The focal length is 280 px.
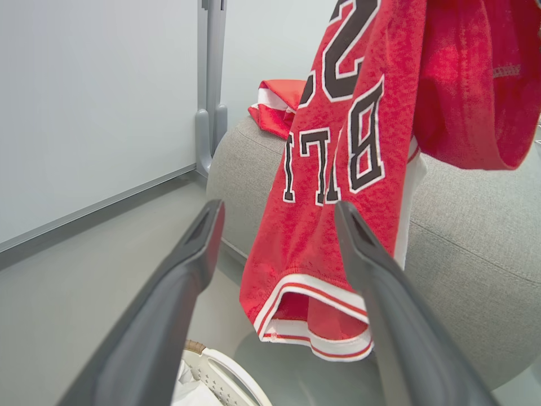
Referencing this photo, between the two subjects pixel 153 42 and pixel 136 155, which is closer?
pixel 153 42

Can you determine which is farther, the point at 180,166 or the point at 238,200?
the point at 180,166

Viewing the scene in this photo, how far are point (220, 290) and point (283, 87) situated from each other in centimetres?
41.9

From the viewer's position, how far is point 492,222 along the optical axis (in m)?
0.33

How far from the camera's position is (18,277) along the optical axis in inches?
20.55

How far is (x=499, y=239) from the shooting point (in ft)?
1.04

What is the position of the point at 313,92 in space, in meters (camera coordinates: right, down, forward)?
(0.033, -0.085, 0.206)

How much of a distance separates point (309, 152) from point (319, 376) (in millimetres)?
443

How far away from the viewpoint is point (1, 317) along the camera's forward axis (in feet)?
1.52

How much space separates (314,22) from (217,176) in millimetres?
739

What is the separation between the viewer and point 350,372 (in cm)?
49.7

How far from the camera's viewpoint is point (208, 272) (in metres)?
0.08

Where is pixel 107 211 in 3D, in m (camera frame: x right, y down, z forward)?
(-0.416, 0.022, 0.693)

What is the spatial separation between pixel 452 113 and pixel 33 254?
0.76 meters

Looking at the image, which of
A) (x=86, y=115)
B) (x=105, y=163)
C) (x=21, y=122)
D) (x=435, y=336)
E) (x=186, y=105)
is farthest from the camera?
(x=186, y=105)

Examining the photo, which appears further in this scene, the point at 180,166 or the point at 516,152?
the point at 180,166

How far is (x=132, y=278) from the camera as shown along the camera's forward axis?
22.31 inches

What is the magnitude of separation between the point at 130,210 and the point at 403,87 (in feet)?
2.38

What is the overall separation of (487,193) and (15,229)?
78.9 centimetres

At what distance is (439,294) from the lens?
329 millimetres

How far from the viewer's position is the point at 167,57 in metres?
0.56

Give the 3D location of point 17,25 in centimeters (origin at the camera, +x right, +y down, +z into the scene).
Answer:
(-36.1, -25.3, 35.7)

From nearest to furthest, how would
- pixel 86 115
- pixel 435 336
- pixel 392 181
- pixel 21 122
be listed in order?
pixel 435 336 < pixel 392 181 < pixel 21 122 < pixel 86 115
